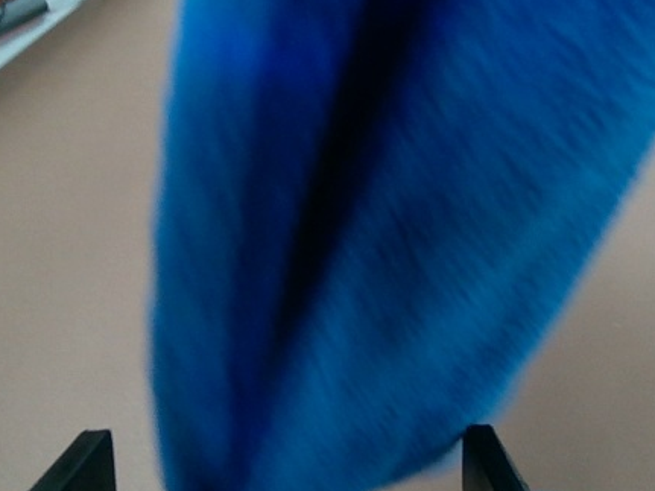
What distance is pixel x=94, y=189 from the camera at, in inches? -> Depth: 20.7 inches.
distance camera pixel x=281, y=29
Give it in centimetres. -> Its depth is about 9.5 centimetres.
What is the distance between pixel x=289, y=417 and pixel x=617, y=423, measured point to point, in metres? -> That's roughly 0.422 metres.
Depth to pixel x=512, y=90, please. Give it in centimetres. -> Estimated at 9.9 centimetres.
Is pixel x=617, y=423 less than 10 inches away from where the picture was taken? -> No.
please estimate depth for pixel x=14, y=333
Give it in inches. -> About 16.6 inches.
